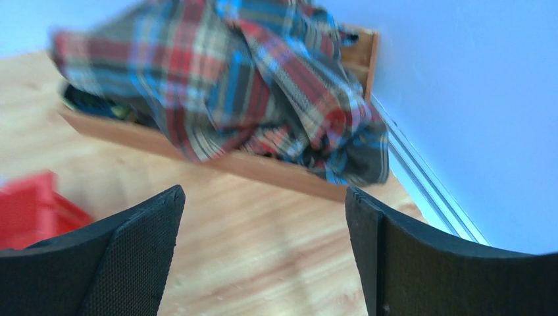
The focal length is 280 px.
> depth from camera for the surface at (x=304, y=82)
Around 22.2 cm
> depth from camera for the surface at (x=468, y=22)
Around 28.4 cm
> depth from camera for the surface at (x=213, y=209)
Around 31.5 cm
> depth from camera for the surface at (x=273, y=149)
Around 27.4 cm
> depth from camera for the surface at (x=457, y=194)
Around 36.3 cm
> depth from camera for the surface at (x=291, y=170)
Around 29.0 cm
